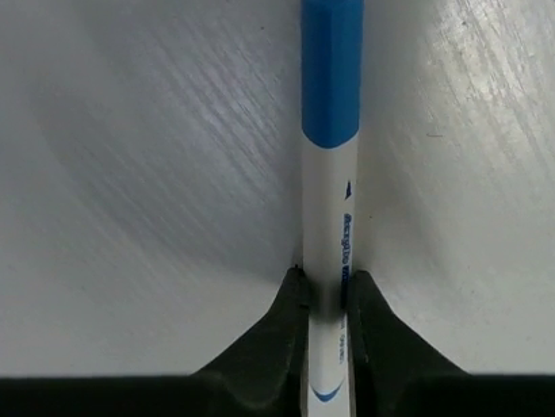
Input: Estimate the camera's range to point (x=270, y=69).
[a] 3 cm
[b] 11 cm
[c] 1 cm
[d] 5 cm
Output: [b] 11 cm
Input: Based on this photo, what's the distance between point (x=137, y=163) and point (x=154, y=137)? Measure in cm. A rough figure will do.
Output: 1 cm
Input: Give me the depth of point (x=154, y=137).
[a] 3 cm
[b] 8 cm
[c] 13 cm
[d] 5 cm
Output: [c] 13 cm
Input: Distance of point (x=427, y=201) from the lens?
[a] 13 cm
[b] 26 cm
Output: [a] 13 cm
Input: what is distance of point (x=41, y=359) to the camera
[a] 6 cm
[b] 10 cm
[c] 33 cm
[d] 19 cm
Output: [d] 19 cm
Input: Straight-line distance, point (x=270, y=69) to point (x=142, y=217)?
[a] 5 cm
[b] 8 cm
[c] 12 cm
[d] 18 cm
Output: [a] 5 cm
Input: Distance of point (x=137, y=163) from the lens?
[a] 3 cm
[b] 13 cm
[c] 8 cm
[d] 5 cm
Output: [b] 13 cm
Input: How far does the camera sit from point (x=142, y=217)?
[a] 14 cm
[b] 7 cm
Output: [a] 14 cm
